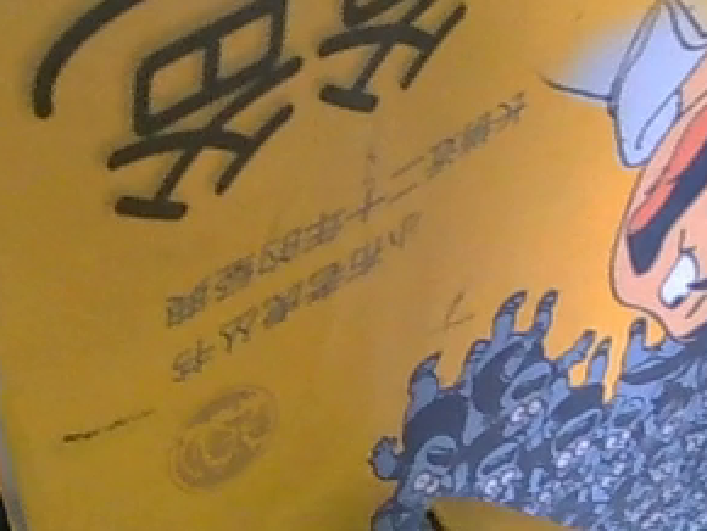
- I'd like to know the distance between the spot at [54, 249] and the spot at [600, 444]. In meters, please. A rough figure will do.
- 0.08 m
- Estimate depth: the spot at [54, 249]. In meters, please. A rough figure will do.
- 0.06 m
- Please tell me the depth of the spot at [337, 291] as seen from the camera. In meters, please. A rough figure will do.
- 0.08 m
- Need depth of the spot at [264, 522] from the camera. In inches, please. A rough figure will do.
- 3 in
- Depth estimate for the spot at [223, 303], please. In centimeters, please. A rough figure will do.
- 7 cm
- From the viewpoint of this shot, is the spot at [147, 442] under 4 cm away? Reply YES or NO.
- NO
